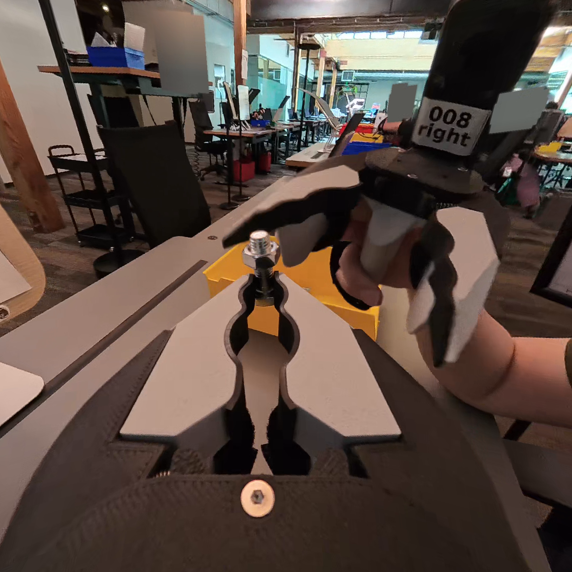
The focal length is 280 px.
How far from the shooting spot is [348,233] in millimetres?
218

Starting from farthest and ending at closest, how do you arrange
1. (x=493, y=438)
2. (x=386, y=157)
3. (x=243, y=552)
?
1. (x=493, y=438)
2. (x=386, y=157)
3. (x=243, y=552)

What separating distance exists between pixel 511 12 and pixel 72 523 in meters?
0.237

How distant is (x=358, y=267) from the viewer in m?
0.221

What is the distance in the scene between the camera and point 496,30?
0.151m

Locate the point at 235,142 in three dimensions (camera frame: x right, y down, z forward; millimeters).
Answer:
(-804, -2202, 4456)

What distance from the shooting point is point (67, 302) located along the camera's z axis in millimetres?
532

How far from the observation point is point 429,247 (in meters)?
0.160

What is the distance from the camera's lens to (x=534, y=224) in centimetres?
365.9

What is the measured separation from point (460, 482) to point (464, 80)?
201mm

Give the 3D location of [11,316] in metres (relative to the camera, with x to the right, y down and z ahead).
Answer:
(-0.318, 0.036, 0.303)

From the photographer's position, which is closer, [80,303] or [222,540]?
[222,540]

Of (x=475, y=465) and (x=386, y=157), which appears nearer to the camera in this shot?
(x=475, y=465)

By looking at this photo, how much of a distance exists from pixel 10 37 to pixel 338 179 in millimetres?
5675

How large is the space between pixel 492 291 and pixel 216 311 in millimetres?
2592

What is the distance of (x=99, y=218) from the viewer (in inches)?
114.34

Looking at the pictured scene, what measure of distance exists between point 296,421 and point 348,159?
18.2cm

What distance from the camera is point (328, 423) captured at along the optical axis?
0.065m

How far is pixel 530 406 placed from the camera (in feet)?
1.109

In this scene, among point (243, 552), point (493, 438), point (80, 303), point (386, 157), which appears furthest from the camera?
point (80, 303)

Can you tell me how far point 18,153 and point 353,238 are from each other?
10.203 feet

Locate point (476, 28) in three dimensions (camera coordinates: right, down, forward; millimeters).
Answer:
(92, -126, 154)
